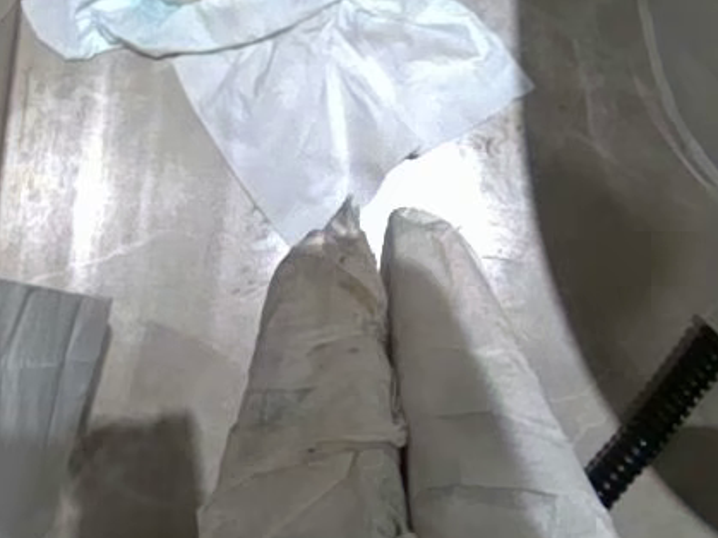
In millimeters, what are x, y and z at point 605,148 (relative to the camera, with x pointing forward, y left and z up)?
(658, -141, 70)

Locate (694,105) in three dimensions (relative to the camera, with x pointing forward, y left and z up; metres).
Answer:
(0.636, -0.185, 0.091)

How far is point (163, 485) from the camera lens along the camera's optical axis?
0.622 meters

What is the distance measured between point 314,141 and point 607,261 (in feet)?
0.603

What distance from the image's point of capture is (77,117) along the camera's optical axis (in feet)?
2.078

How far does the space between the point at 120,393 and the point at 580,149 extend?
0.302 metres

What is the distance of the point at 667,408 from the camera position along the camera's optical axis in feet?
2.125

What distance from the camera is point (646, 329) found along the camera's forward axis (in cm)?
65.3

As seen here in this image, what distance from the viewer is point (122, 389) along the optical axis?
2.057 ft

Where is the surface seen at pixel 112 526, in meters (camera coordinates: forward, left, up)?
(0.618, 0.143, -0.148)

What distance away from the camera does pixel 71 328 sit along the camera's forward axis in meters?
0.421

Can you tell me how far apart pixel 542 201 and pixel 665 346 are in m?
0.111

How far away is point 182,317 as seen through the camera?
2.062 ft

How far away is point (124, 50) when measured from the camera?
2.093ft

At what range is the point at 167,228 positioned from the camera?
0.631 metres
